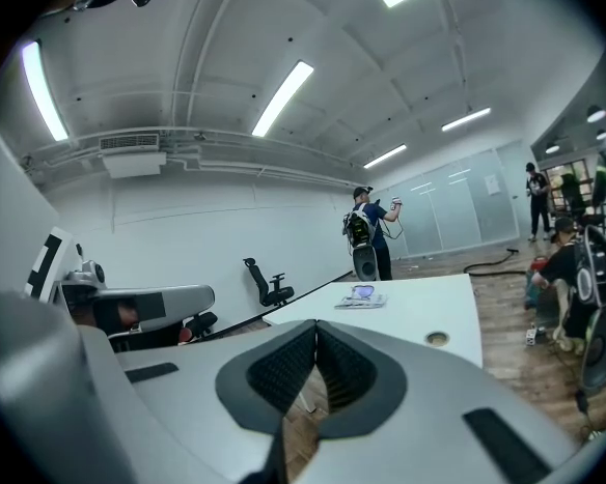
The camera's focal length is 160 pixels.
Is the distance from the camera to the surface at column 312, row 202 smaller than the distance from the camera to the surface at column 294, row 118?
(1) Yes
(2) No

2

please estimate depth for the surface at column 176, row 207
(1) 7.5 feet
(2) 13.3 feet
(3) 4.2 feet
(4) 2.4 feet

1

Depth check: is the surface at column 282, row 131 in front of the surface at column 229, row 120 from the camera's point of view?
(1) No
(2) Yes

1

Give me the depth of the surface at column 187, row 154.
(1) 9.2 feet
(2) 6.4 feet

2

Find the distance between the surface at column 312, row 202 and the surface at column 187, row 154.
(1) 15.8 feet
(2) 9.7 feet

2

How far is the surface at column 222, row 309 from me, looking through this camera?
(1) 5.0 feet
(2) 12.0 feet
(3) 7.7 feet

3

